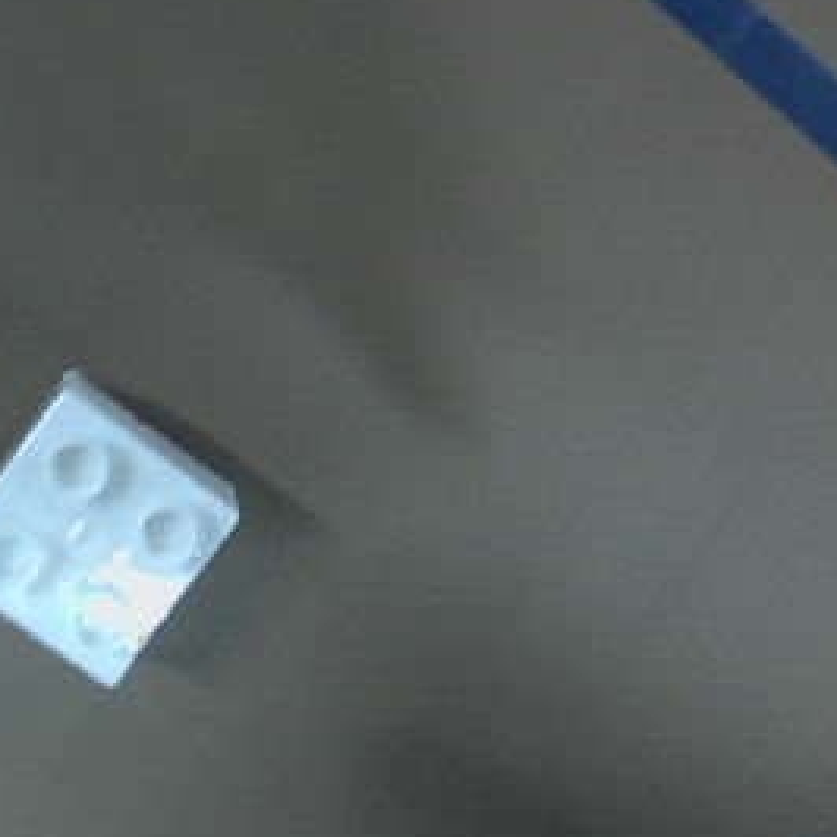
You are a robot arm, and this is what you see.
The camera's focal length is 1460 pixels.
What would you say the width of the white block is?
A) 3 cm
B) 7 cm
A) 3 cm
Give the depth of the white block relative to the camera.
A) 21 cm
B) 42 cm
A) 21 cm
